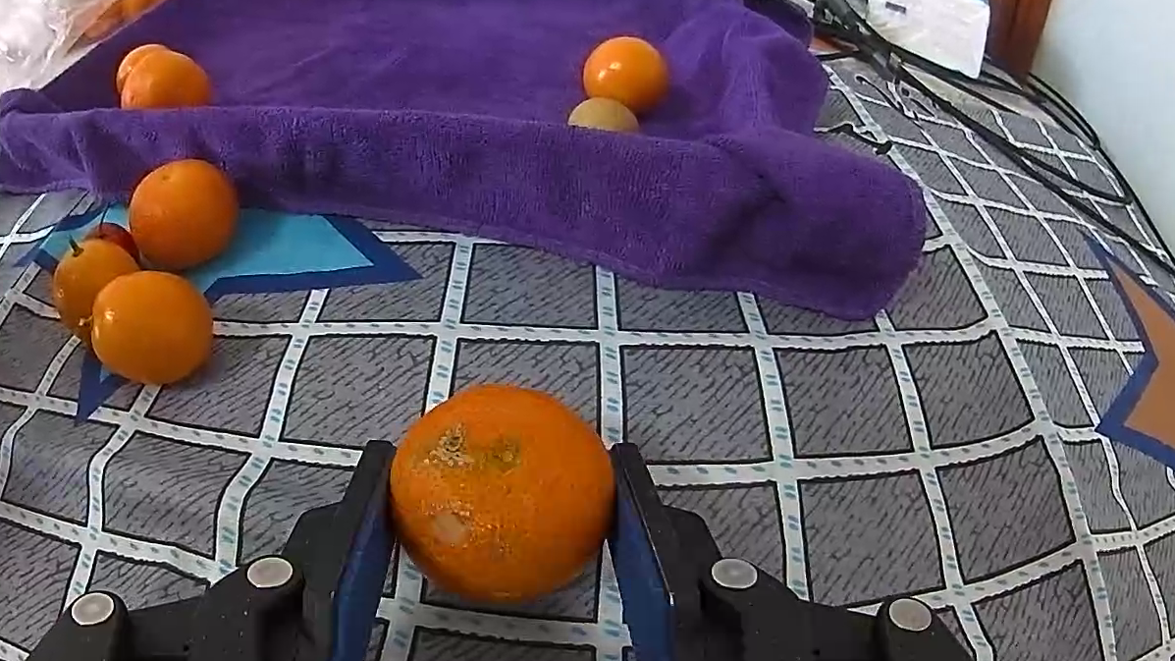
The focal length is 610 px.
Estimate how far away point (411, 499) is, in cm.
9.6
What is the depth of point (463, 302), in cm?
17.1
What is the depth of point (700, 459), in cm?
13.5
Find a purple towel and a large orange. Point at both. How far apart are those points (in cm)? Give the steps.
Purple towel: pixel (394, 85), depth ≈ 25.5 cm
Large orange: pixel (503, 484), depth ≈ 9.4 cm
Offset across the image ≈ 13.5 cm
Depth offset = 25.5 - 9.4 = 16.1 cm
Straight-line distance = sqrt(offset across the image^2 + depth offset^2) = sqrt(13.5^2 + 16.1^2) = 21.0 cm
